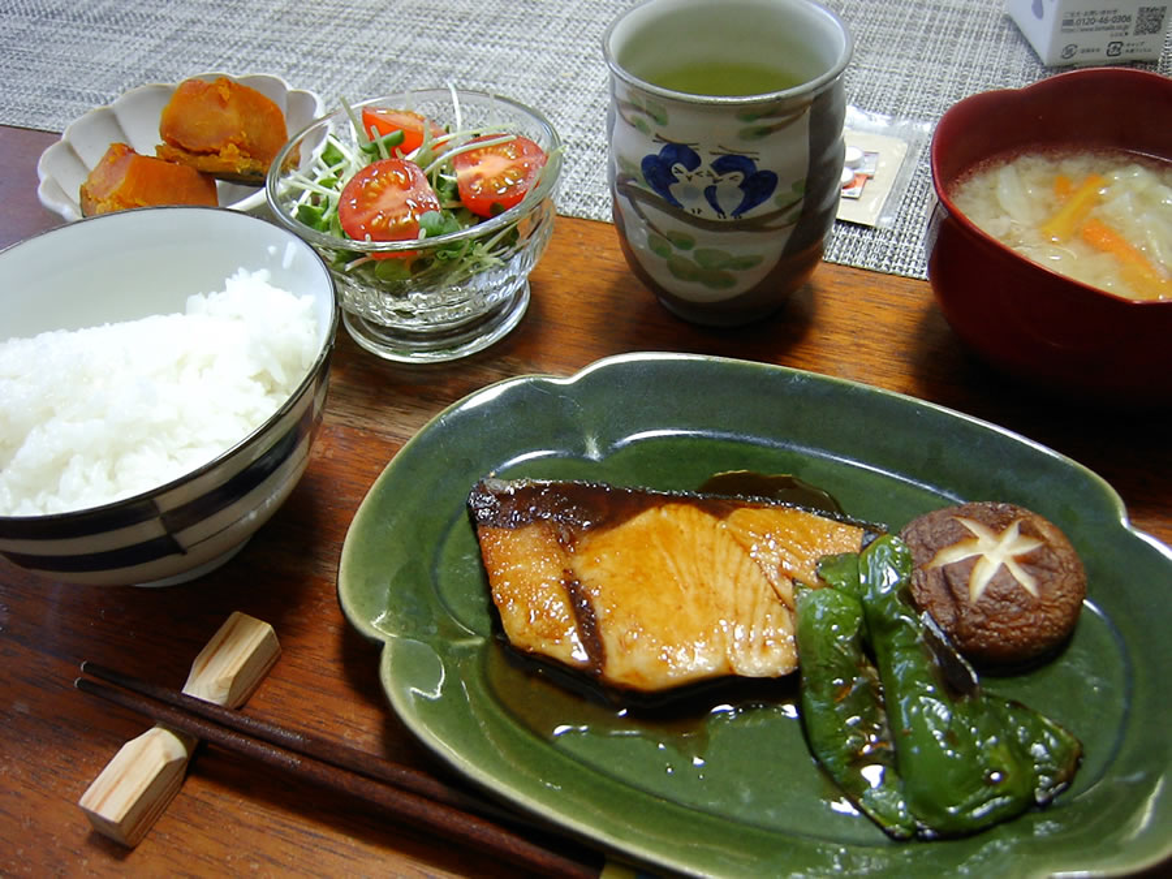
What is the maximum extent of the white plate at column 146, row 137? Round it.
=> 12 centimetres
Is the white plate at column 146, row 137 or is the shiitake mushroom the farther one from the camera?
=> the white plate
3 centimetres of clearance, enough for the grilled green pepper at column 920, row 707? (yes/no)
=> no
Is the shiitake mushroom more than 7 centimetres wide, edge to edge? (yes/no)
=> no
